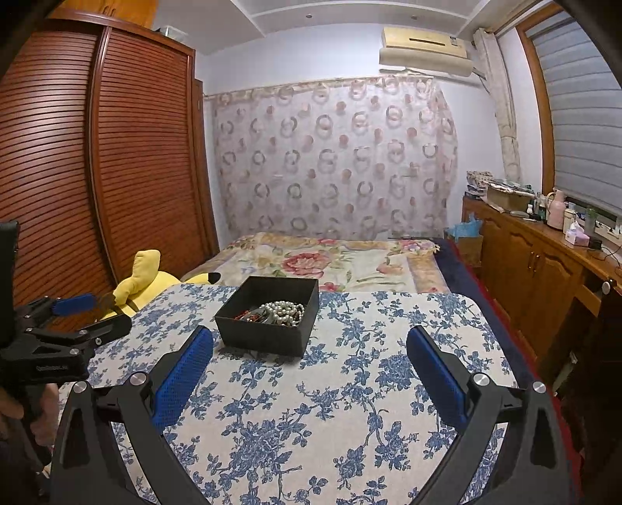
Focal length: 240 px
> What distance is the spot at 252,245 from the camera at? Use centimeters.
Maybe 148.0 cm.
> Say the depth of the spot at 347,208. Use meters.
Around 2.147 m.
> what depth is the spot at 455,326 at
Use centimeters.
Somewhere near 32.7 cm.
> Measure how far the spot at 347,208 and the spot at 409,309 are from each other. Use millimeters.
Just about 1858 mm.
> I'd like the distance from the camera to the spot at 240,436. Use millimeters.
About 202 mm.
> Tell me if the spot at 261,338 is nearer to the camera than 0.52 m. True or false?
True
